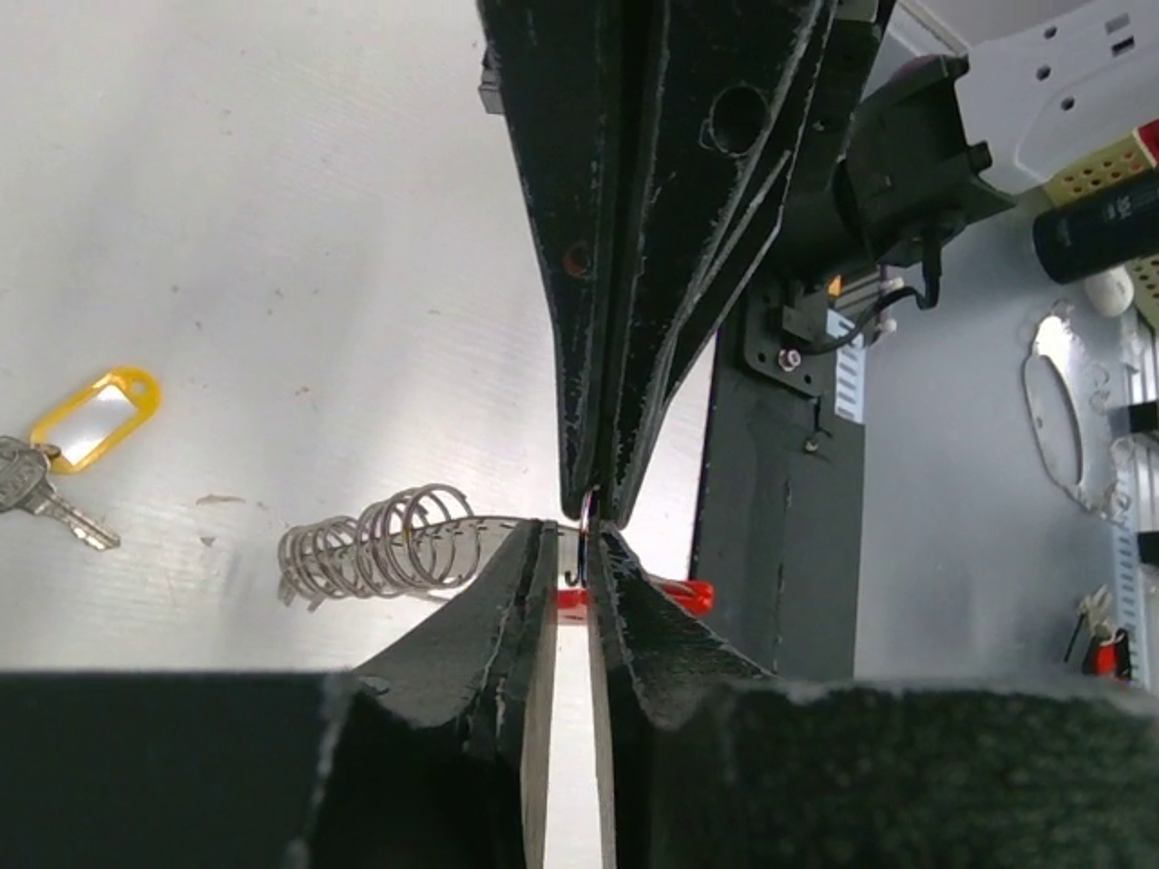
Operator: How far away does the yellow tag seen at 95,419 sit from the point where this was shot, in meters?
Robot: It's 0.287 meters away.
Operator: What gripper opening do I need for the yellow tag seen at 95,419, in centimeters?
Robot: Approximately 2.4 centimeters.
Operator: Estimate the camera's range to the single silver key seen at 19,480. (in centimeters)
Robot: Somewhere near 27.0 centimeters.
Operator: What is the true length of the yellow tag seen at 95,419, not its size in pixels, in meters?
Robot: Best guess, 0.041 meters.
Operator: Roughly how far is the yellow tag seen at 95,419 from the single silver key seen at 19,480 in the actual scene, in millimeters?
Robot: About 32 millimeters apart.
